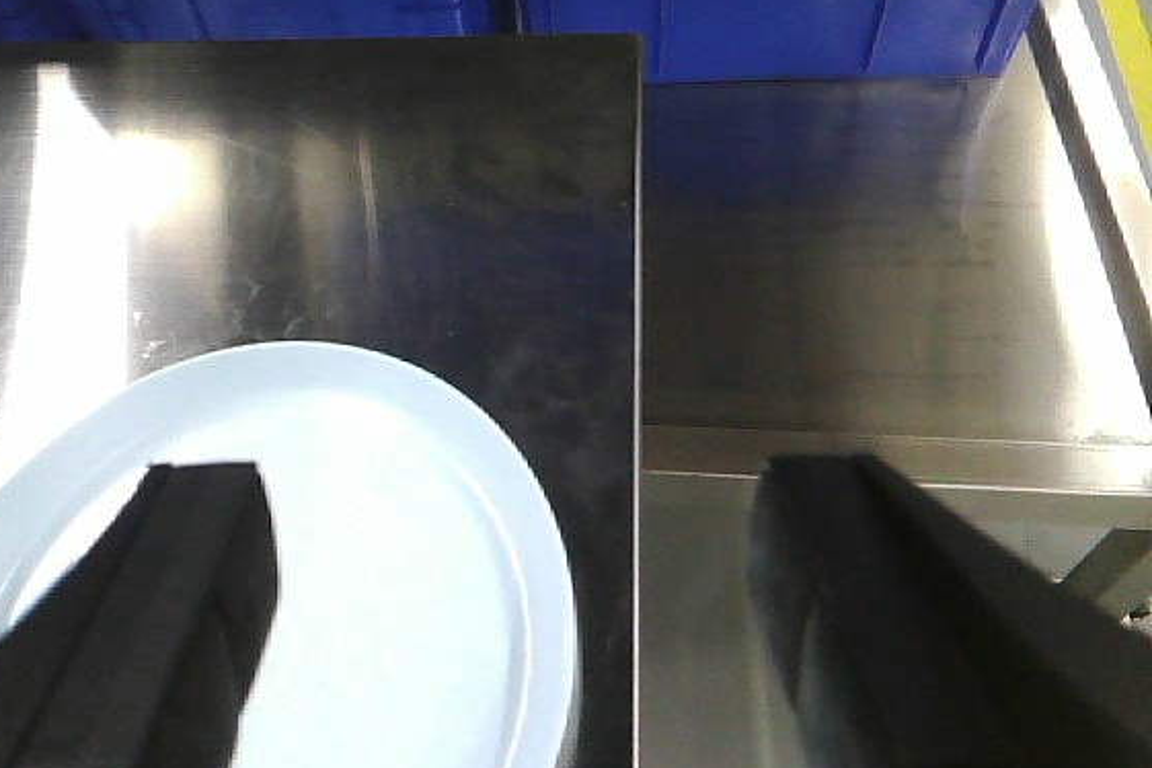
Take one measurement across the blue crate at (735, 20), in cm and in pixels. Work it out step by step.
Physical size ≈ 44.1 cm
Endpoints: (527, 26), (1028, 14)
Size in the image = √((1028 - 527)² + (26 - 14)²) = 501 px
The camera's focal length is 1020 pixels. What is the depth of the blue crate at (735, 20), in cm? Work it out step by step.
Distance = focal length × physical size / size in the image = 1020 × 44.1 / 501 = 89.8 cm
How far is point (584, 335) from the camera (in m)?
0.348
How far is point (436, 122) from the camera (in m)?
0.420
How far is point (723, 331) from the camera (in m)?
0.829
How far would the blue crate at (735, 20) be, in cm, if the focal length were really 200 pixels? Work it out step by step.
Distance = focal length × physical size / size in the image = 200 × 44.1 / 501 = 17.6 cm
